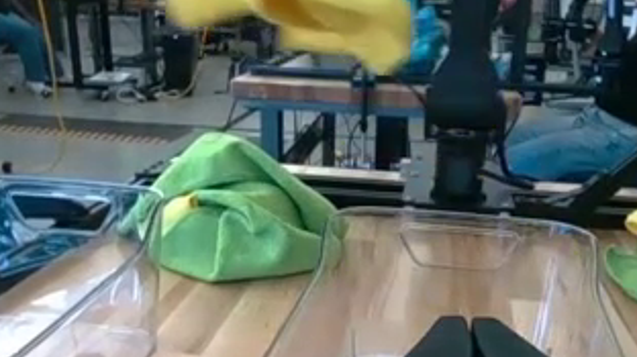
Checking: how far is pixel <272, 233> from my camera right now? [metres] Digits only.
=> 0.58
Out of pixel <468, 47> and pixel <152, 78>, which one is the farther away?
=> pixel <152, 78>
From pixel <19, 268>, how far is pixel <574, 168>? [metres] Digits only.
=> 1.96
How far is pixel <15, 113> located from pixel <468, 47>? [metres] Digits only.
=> 4.34
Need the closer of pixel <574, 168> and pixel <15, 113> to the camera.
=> pixel <574, 168>
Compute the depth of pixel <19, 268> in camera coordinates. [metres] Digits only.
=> 0.61
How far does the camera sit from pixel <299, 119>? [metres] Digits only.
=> 2.30
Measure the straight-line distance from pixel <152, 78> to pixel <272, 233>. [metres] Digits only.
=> 4.52
